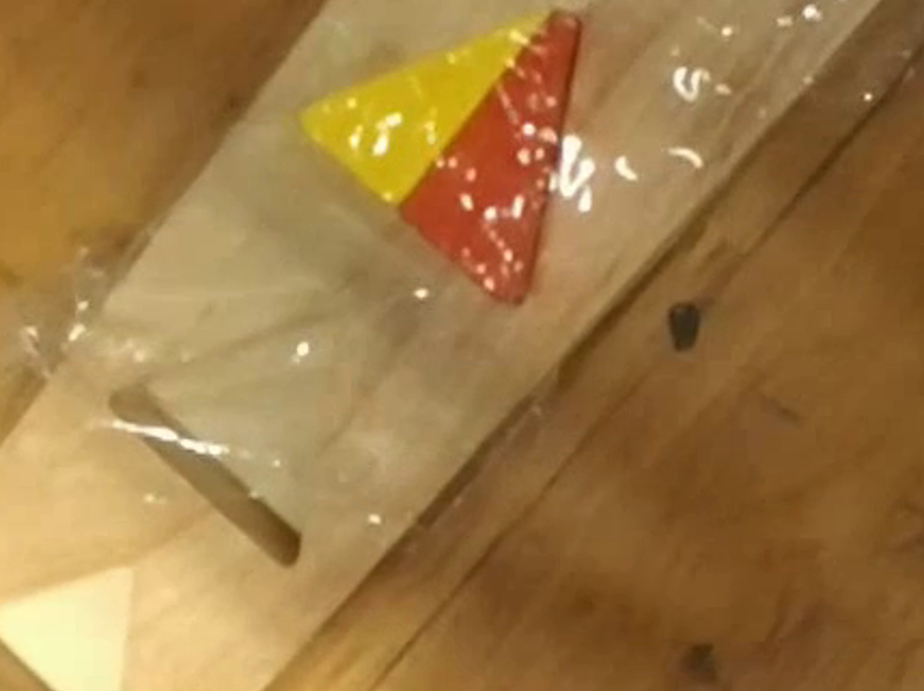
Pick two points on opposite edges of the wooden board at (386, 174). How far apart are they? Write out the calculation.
Actual size ≈ 5.3 cm
Endpoints: (276, 74), (573, 345)
Apparent size = √((573 − 276)² + (345 − 74)²) = 402 px
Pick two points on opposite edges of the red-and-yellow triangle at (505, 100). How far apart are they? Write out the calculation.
Actual size ≈ 3.1 cm
Endpoints: (402, 216), (578, 18)
Apparent size = √((578 − 402)² + (216 − 18)²) = 265 px
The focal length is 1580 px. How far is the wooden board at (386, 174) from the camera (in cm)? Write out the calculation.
Distance = focal length × actual size ÷ apparent size = 1580 × 5.3 ÷ 402 = 20.8 cm
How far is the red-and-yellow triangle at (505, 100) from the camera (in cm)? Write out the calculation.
Distance = focal length × actual size ÷ apparent size = 1580 × 3.1 ÷ 265 = 18.5 cm
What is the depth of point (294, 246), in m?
0.21
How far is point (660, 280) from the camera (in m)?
0.21
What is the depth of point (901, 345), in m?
0.20
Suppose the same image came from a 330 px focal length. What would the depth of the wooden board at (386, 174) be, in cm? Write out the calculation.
Distance = focal length × actual size ÷ apparent size = 330 × 5.3 ÷ 402 = 4.4 cm
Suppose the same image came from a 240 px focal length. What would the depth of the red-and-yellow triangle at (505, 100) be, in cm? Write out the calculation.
Distance = focal length × actual size ÷ apparent size = 240 × 3.1 ÷ 265 = 2.8 cm
